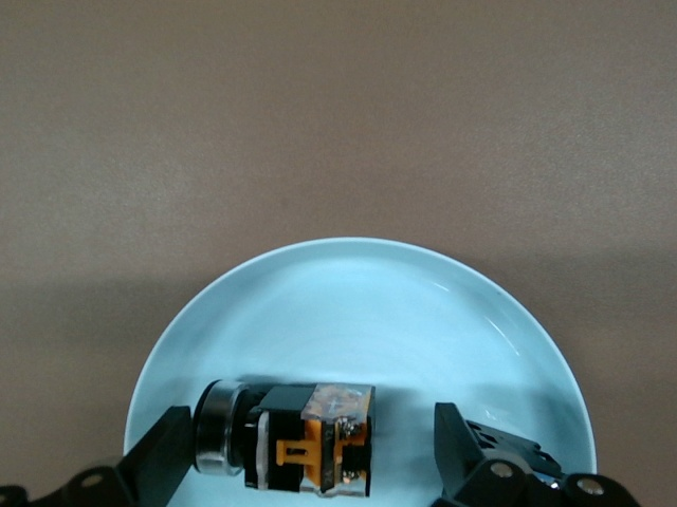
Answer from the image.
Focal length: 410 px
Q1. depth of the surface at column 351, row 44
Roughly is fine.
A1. It's 17 centimetres away.

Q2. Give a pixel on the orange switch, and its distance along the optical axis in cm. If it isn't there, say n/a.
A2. column 307, row 440, 14 centimetres

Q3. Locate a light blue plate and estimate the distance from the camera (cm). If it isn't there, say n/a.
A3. column 360, row 306, 17 centimetres

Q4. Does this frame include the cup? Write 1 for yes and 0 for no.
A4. 0

